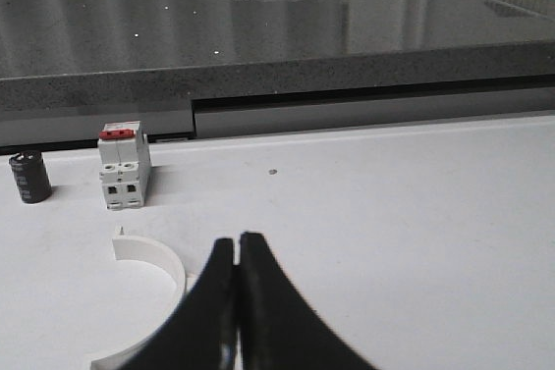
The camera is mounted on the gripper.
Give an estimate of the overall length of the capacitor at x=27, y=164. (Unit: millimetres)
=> 53 mm.
